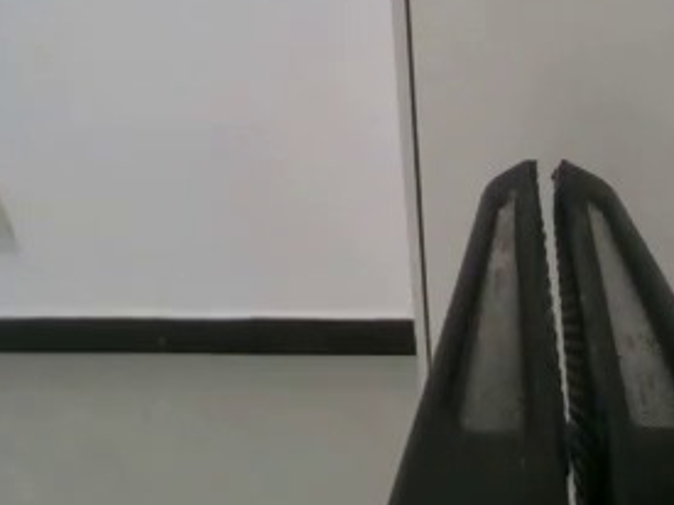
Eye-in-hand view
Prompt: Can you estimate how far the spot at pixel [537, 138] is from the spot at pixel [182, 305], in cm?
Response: around 64.1 centimetres

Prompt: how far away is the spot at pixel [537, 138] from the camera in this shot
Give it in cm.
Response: around 52.1 centimetres

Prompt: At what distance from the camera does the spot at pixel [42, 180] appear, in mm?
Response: around 950 millimetres

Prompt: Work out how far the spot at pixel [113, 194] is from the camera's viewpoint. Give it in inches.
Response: around 37.5 inches

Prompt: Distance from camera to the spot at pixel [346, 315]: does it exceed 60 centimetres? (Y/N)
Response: Y

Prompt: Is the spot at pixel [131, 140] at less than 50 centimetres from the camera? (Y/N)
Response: N

